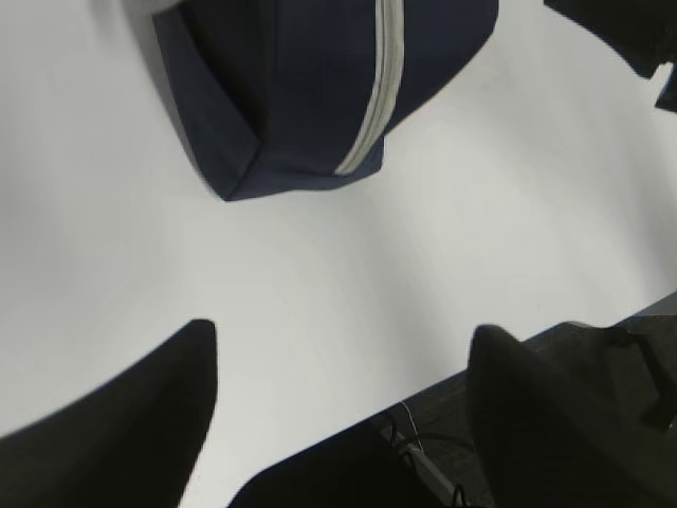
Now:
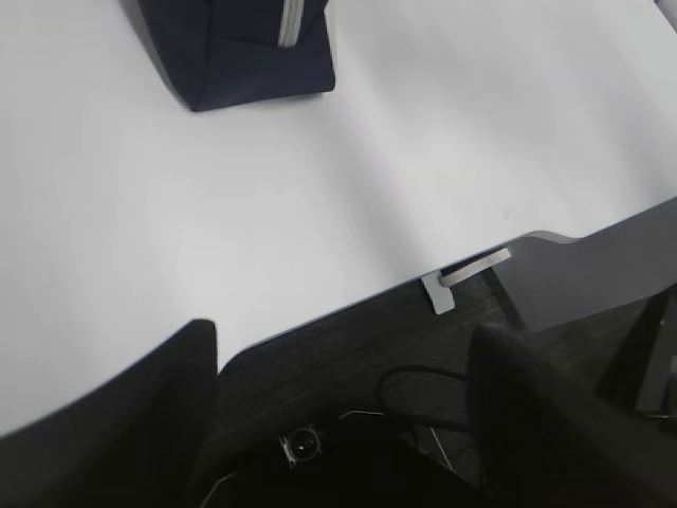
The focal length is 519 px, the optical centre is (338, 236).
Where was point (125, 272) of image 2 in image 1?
hidden
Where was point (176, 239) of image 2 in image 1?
hidden
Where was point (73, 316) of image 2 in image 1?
hidden
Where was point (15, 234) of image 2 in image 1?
[25, 370]
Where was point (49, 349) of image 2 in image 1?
hidden
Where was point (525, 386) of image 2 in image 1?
on the gripper
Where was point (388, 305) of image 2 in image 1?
hidden
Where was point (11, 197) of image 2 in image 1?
[17, 328]
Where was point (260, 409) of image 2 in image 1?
hidden
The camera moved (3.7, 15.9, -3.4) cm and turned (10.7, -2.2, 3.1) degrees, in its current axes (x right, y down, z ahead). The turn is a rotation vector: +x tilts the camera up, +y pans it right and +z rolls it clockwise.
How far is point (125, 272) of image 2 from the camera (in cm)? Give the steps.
In image 1: hidden, so can't triangulate
Depth by eye ≈ 36.6 cm
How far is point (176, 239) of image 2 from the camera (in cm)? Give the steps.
In image 1: hidden, so can't triangulate
Depth by eye ≈ 38.2 cm
